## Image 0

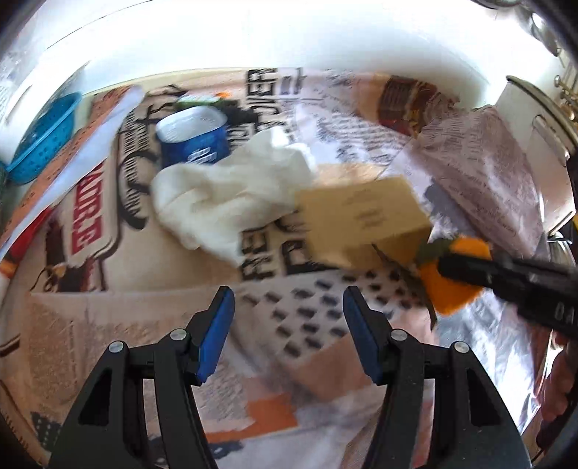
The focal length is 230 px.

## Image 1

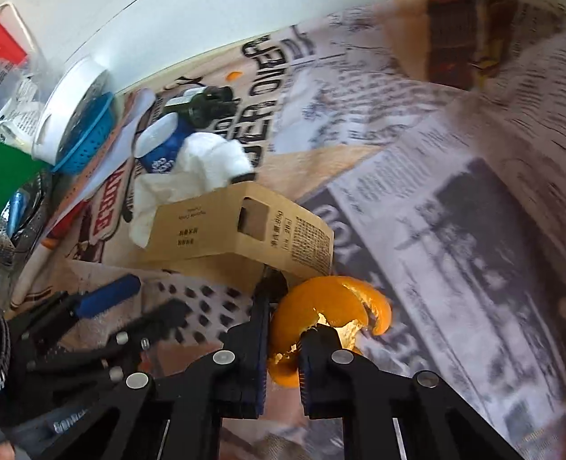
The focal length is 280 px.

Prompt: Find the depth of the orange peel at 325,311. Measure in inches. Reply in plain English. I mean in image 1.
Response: The orange peel at 325,311 sits about 4.0 inches away.

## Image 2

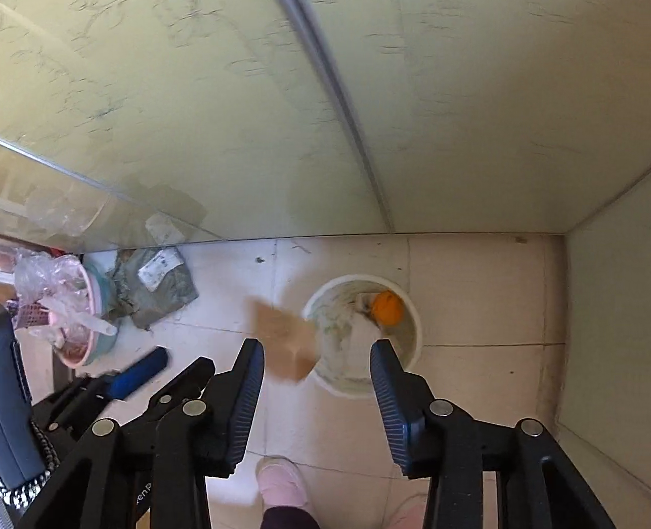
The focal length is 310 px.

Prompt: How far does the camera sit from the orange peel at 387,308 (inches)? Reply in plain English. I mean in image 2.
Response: I'd say 17.9 inches.

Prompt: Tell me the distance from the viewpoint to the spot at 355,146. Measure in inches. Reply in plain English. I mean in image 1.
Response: The camera is 7.5 inches from the spot at 355,146.

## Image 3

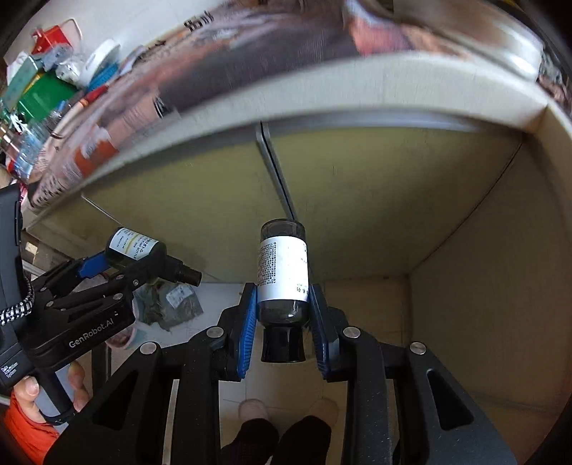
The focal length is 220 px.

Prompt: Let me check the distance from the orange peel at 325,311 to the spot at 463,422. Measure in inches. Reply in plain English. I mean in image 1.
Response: Approximately 2.6 inches.

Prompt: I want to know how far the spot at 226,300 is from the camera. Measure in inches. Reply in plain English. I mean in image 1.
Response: It's 6.7 inches away.

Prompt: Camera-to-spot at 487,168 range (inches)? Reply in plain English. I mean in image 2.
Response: I'd say 10.4 inches.

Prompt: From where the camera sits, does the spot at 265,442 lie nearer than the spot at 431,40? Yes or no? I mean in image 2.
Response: no

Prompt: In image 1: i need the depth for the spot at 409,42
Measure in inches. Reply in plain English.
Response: The spot at 409,42 sits about 8.5 inches away.

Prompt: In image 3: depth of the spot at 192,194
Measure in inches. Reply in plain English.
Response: Roughly 9.6 inches.

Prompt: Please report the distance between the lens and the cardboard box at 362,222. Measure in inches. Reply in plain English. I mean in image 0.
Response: The cardboard box at 362,222 sits about 4.8 inches away.

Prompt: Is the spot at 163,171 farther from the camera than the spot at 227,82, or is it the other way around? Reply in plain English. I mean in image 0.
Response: The spot at 227,82, by depth.

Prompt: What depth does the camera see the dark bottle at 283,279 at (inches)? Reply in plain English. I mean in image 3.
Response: Depth: 4.3 inches.

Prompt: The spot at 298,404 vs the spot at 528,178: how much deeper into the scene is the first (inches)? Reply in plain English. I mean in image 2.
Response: Approximately 13.2 inches.

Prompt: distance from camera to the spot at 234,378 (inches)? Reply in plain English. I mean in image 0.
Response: It's 3.9 inches away.

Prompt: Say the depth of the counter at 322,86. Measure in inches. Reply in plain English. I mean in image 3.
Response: I'd estimate 4.1 inches.

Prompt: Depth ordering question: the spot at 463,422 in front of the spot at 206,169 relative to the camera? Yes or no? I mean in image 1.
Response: yes

